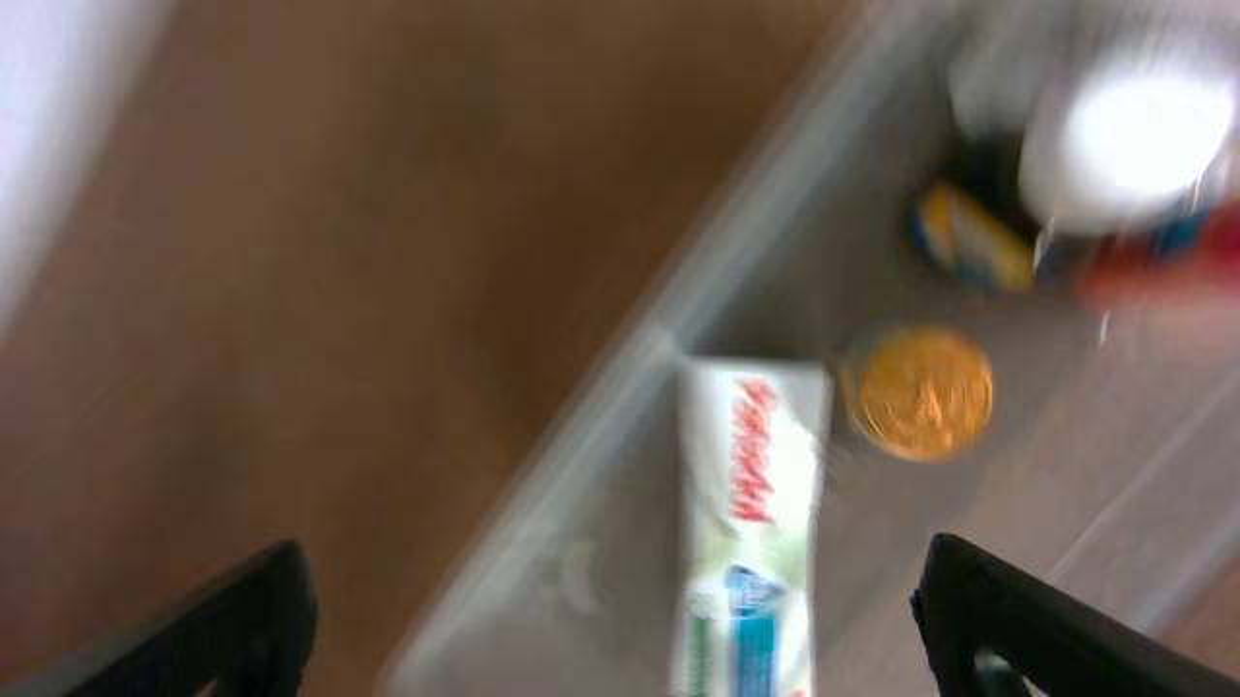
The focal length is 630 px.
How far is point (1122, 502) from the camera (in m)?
0.229
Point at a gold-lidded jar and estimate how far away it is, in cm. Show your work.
Pixel: (919, 378)
Edge pixels: (845, 393), (992, 393)
Size in pixels = 992 − 845 = 147 px
True size ≈ 4.3 cm
Distance = focal length × true size / size in pixels = 630 × 4.3 / 147 = 18.4 cm
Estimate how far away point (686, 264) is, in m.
0.268
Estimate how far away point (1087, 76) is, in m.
0.130
